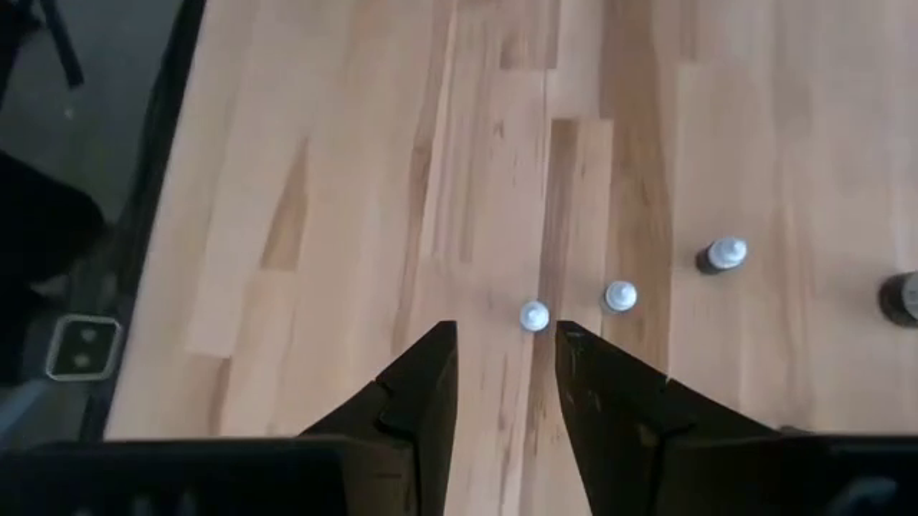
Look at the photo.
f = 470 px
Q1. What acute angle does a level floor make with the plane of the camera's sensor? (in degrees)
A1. 15

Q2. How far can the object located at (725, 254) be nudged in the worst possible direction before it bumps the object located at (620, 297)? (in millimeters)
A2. 52

